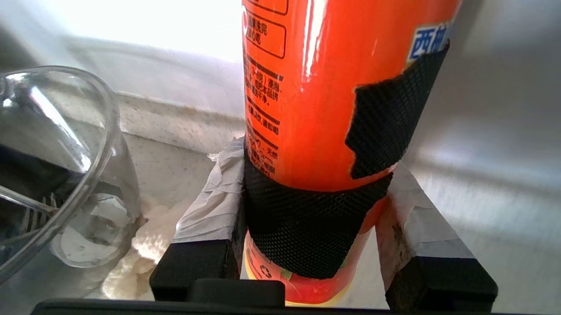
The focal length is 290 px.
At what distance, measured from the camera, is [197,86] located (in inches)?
8.52

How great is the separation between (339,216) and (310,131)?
0.032 m

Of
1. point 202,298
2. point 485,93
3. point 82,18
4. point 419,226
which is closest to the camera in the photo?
point 202,298

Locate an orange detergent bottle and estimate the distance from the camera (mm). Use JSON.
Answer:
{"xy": [333, 88], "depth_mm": 68}

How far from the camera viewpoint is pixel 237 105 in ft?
0.705

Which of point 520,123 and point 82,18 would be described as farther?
point 82,18

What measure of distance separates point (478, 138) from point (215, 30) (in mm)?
177

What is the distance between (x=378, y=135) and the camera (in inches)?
3.00

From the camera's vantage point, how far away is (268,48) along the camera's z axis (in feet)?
0.232

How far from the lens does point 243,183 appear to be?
4.30 inches

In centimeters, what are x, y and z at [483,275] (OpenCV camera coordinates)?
(5.4, 3.1, 7.6)

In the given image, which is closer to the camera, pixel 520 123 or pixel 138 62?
pixel 520 123

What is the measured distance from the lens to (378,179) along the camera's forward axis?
0.088 meters

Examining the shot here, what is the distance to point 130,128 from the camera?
0.281 m

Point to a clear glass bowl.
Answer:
[57,175]

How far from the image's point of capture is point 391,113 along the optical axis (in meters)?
0.073

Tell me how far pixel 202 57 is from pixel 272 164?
142mm

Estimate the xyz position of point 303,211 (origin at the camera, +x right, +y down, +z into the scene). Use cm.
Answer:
(0.7, 1.6, 9.1)

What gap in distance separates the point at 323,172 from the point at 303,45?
0.036 m
